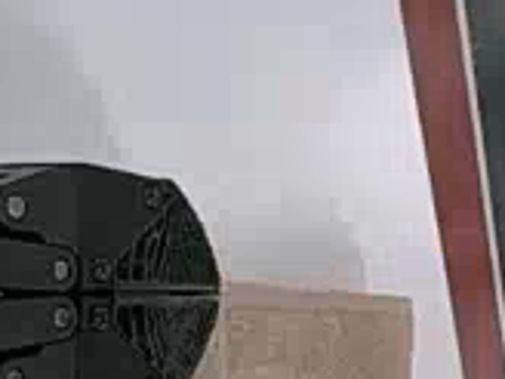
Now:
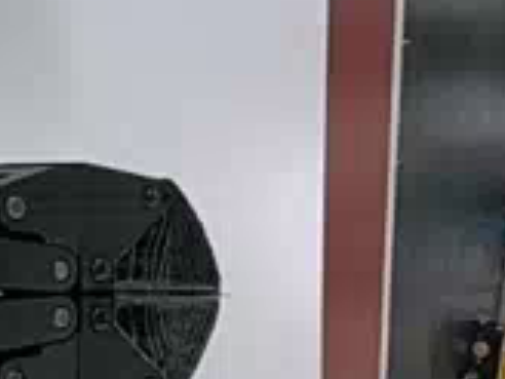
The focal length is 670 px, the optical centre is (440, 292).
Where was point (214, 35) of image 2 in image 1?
out of view
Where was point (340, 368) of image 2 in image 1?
[453, 275]
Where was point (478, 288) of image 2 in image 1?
out of view
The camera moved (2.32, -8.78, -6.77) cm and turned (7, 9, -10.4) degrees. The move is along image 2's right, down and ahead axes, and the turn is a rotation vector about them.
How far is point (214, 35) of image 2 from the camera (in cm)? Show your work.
Match in image 1: out of view, so can't triangulate
Depth ≈ 34.0 cm
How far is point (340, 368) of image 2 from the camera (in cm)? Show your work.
Match in image 1: (453, 275)
Lens distortion: small
With the camera's turn undone = (453, 275) rotated by (-7, -9, 10.4) degrees = (343, 350)
Disparity in y = 350 − 368 = -18 px
Pixels from centre = 350 − 292 = 58 px
Depth = (focal length × move down − pixels from centre × move ahead) / disparity = (670 × (-8.78) − 58 × (-6.77)) / (-18) = (-5882.6 − (-392.66)) / (-18) = -5489.94 / (-18) = 305.0 cm
